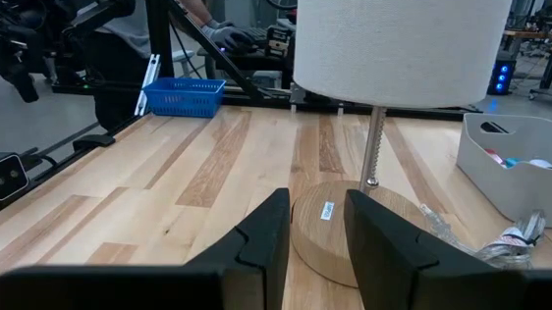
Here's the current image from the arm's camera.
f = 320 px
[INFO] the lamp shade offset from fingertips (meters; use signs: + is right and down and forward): (0.057, -0.056, 0.111)
